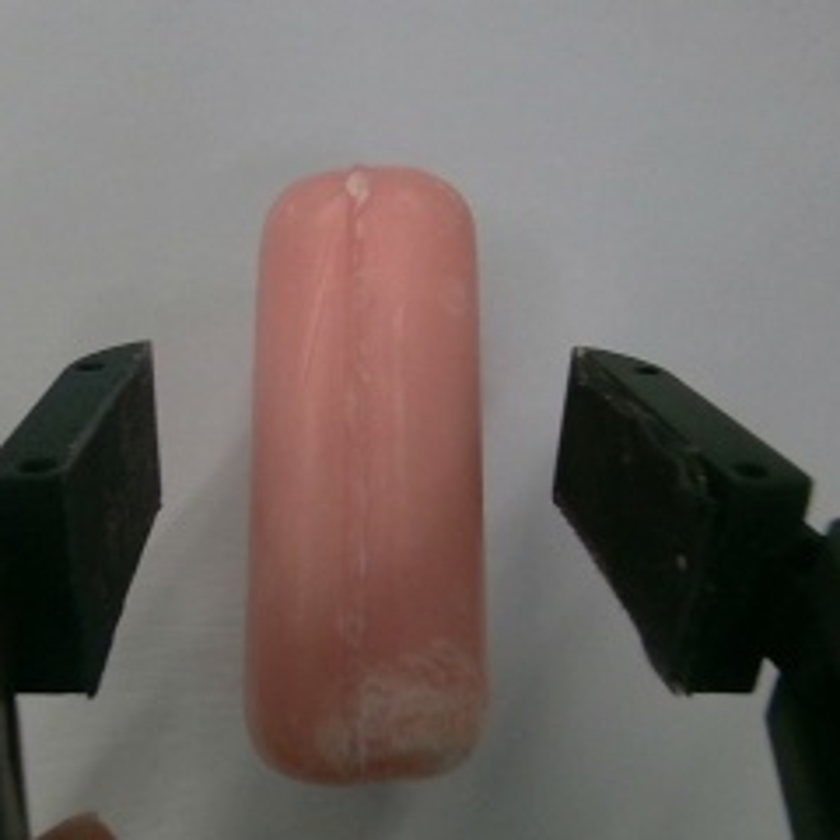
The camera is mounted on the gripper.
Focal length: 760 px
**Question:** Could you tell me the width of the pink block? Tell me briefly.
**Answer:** About 28 mm.

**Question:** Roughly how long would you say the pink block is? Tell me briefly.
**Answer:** Maybe 76 mm.

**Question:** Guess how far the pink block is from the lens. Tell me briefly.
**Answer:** 86 mm.

